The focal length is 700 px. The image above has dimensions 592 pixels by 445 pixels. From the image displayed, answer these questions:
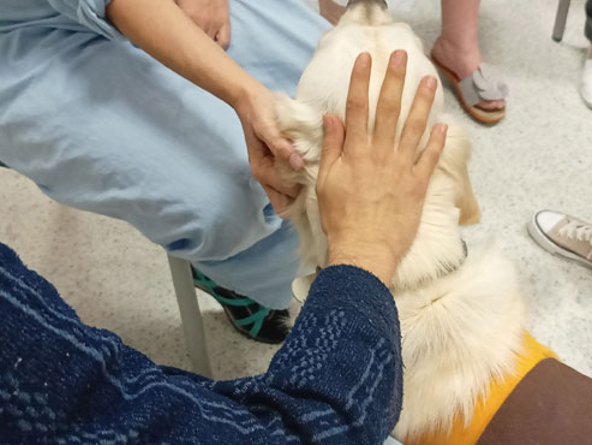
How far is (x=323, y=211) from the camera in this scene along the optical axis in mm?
691

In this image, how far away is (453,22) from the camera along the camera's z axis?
1.69m

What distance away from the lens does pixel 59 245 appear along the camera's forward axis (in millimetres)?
1507

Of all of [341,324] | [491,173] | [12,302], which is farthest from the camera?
[491,173]

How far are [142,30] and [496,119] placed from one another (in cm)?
104

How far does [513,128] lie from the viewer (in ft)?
5.50

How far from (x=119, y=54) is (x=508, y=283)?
0.58 meters

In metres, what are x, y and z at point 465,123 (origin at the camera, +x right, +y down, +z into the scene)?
(0.42, -0.25, 1.70)

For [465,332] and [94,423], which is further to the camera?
[465,332]

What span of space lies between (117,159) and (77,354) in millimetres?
475

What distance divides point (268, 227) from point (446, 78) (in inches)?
39.4

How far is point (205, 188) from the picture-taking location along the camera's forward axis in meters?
0.90

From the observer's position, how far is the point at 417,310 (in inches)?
28.6

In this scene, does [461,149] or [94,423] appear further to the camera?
[461,149]

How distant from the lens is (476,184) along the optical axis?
5.08 feet

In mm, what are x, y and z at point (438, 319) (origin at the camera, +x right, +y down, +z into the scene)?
(150, 102, 727)

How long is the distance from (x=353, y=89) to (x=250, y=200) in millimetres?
307

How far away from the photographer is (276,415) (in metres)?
0.52

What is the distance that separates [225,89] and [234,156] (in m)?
0.10

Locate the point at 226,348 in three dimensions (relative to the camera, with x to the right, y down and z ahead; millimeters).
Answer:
(-126, 231, 1319)

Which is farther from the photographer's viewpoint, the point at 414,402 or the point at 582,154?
the point at 582,154

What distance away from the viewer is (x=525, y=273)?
139cm

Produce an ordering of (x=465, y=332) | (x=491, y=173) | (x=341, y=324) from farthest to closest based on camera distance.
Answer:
1. (x=491, y=173)
2. (x=465, y=332)
3. (x=341, y=324)
